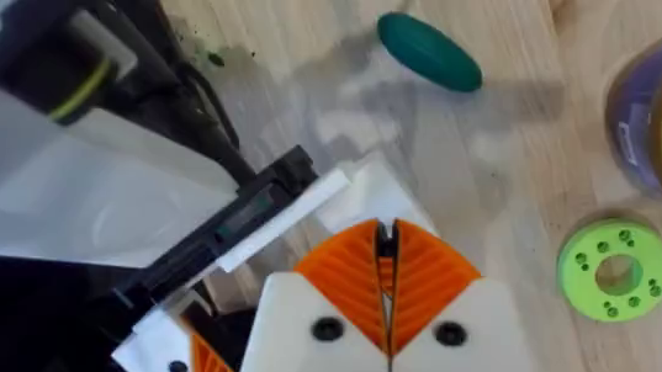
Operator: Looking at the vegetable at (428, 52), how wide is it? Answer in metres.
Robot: About 0.033 m.
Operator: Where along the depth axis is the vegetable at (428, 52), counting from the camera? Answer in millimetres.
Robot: The vegetable at (428, 52) sits about 328 mm away.
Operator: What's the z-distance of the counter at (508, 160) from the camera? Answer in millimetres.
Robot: It's about 374 mm away.
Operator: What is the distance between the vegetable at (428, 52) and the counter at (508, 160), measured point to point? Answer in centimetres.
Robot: Estimated: 11.2 cm.
